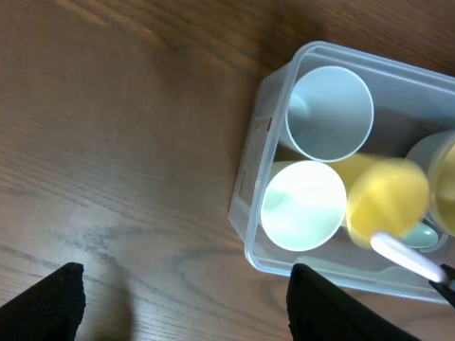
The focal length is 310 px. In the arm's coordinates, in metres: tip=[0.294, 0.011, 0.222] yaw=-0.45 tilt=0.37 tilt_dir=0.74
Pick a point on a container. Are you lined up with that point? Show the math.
Container: pixel (428, 103)
Where the gripper would land: (150, 177)
Offset right in the image ≈ 0.267 m
Offset up in the image ≈ 0.078 m
Image right, in the arm's axes = (cos(yaw), sin(yaw)) = (cos(-0.45), sin(-0.45)) = (0.900, -0.435)
Image up, in the arm's axes = (-sin(yaw), cos(yaw)) = (0.435, 0.900)
Move = offset right · image right + offset up · image up = 0.267 · (0.900, -0.435) + 0.078 · (0.435, 0.900) = (0.274, -0.046) m
New position = tip + move = (0.294, 0.011) + (0.274, -0.046) = (0.568, -0.035) m
Length of the move = √(0.274² + (-0.046)²) = 0.278 m
Lined up (within 0.02 m)? 0.278 ≥ 0.02, so no
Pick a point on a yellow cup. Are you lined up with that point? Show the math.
Yellow cup: pixel (384, 181)
Where the gripper would land: (150, 177)
Offset right in the image ≈ 0.205 m
Offset up in the image ≈ 0.005 m
Image right, in the arm's axes = (cos(yaw), sin(yaw)) = (cos(-0.45), sin(-0.45)) = (0.900, -0.435)
Image up, in the arm's axes = (-sin(yaw), cos(yaw)) = (0.435, 0.900)
Move = offset right · image right + offset up · image up = 0.205 · (0.900, -0.435) + 0.005 · (0.435, 0.900) = (0.187, -0.085) m
New position = tip + move = (0.294, 0.011) + (0.187, -0.085) = (0.481, -0.074) m
Length of the move = √(0.187² + (-0.085)²) = 0.205 m
Lined up (within 0.02 m)? 0.205 ≥ 0.02, so no
